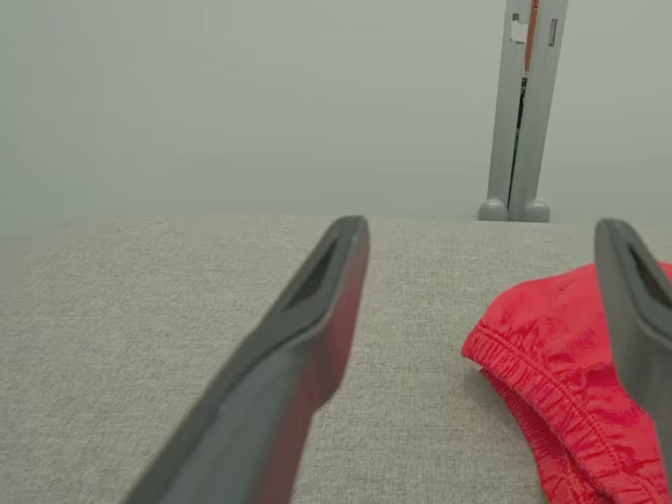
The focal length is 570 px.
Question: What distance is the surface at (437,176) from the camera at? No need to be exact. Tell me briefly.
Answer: Estimated at 80 centimetres.

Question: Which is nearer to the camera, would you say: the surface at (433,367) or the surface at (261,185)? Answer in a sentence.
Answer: The surface at (433,367) is nearer.

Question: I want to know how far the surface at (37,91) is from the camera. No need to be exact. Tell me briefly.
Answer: About 79 centimetres from the camera.

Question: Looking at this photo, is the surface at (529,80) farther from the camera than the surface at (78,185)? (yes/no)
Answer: No

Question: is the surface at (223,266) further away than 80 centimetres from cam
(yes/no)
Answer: No

